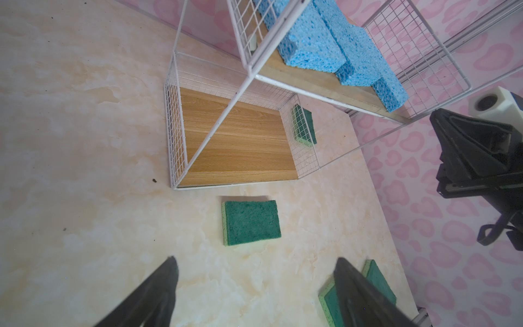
Looking at the image, does the blue sponge at 307,48 sit to the right of the end effector?

yes

Looking at the image, does the green sponge at 249,218 sit to the right of the end effector?

no

What's the approach-axis offset to the blue sponge at 307,48 from the fingertips? Tell me briefly.

About 9.8 centimeters.

Looking down the gripper's axis, how far ahead of the tips is the green sponge at 249,218? Tell me briefly.

19.3 centimeters.

